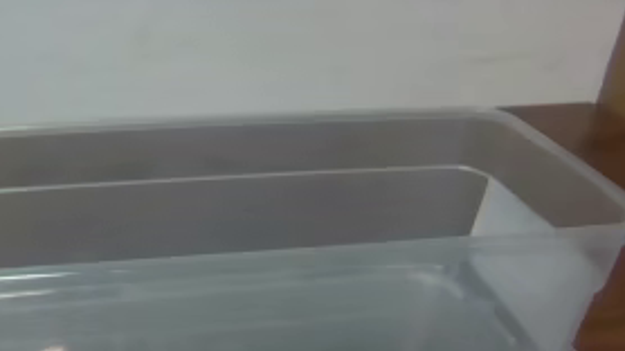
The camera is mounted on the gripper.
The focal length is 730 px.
The surface at 617,55 is how far from the camera, in millimetres? Leave out the unit.
741
The surface at 549,68 is how far from the camera, in millimetres? Leave out the unit.
731
The surface at 266,309 is how far from the camera, in millimetres? Leave out the unit.
282
The surface at 435,158 is how far from the camera, in millimetres? Leave out the unit.
416
The surface at 354,61 is how far from the camera, in millimetres? Leave out the unit.
657
